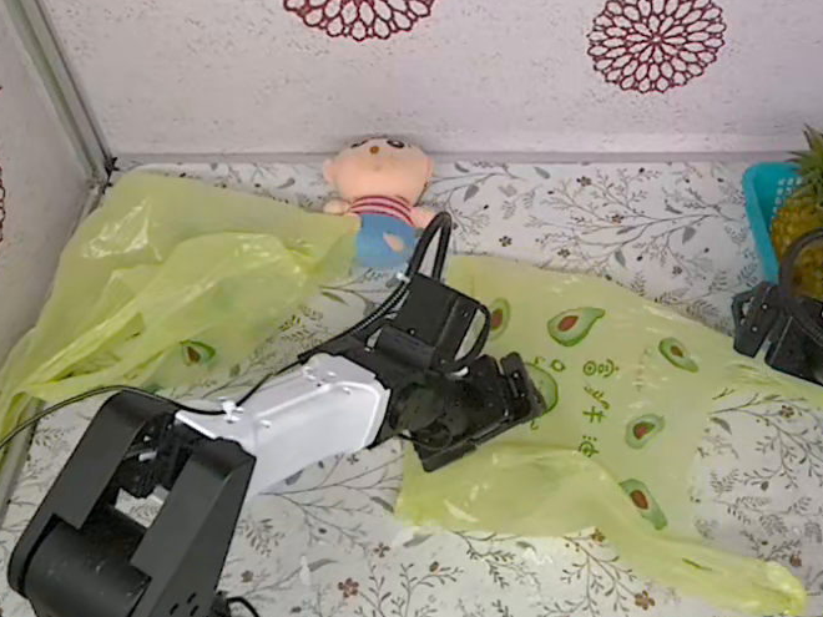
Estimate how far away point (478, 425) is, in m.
0.841
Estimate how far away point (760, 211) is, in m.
1.051
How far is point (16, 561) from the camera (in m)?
0.494
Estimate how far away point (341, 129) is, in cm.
124.0
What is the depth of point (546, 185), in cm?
121.6
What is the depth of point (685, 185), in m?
1.213
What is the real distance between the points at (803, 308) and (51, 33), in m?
0.905
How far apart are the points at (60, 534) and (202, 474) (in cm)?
8.6
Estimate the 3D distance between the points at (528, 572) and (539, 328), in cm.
24.7
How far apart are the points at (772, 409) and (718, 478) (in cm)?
10.8
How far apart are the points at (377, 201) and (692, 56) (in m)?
0.436
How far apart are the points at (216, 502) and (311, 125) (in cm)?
82.8
